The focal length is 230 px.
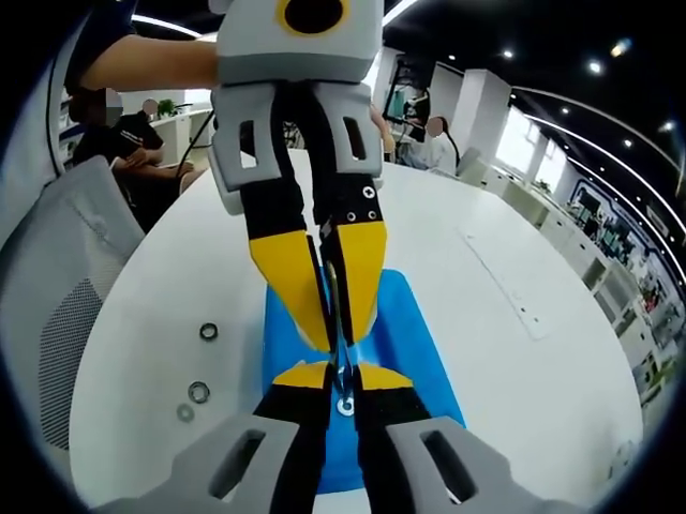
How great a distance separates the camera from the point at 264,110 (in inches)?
3.25

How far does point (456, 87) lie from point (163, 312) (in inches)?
203.01

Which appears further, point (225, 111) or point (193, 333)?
point (193, 333)

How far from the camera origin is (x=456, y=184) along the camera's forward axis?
2.667 feet

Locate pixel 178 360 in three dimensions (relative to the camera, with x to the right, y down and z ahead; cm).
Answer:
(-14.6, 8.6, 14.4)

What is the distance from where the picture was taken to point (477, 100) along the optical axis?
2656 mm

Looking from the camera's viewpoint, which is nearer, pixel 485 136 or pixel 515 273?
pixel 515 273

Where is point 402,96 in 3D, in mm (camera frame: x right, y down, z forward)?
(471, -1367, 1468)

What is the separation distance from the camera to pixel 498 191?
2.45m

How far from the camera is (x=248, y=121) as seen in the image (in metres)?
0.08

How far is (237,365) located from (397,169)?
765 millimetres

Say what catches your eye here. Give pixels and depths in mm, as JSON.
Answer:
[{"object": "washer", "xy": [346, 406], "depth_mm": 152}, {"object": "thin metal tweezers", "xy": [338, 318], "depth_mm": 89}]

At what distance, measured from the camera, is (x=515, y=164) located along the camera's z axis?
355.4 cm

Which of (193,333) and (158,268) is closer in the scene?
(193,333)

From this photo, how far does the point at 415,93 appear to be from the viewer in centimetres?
143.7

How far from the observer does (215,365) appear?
15.4 centimetres

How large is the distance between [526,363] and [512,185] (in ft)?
9.75

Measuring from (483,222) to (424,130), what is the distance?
1961mm
